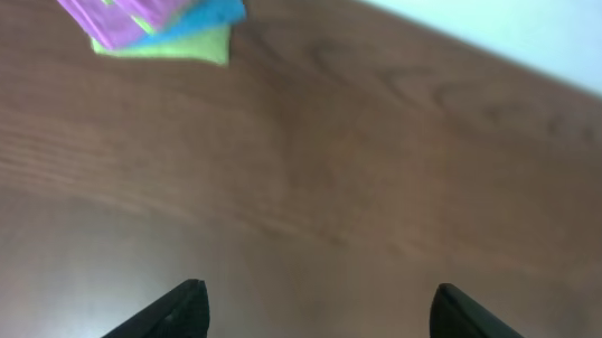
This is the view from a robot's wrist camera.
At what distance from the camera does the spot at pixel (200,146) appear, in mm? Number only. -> 439
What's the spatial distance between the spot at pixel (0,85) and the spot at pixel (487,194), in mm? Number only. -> 636
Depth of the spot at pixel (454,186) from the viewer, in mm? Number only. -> 534
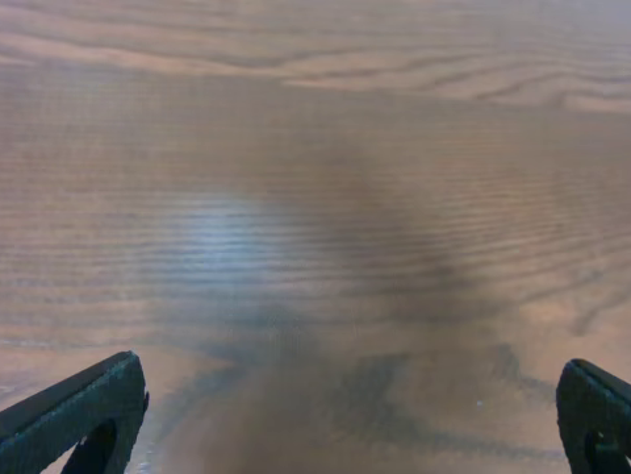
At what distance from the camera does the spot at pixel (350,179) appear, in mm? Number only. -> 249
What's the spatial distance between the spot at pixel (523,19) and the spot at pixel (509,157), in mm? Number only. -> 184
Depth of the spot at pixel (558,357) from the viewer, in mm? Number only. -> 212
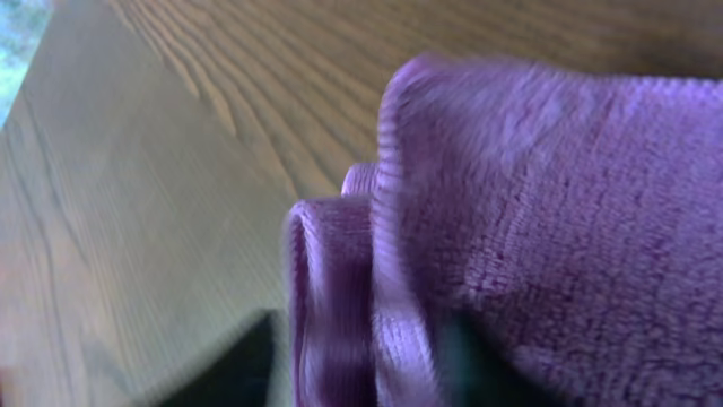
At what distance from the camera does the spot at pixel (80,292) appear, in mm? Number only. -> 316
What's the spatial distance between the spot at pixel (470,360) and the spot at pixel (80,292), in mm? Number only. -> 365
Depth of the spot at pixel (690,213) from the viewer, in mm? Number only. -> 94
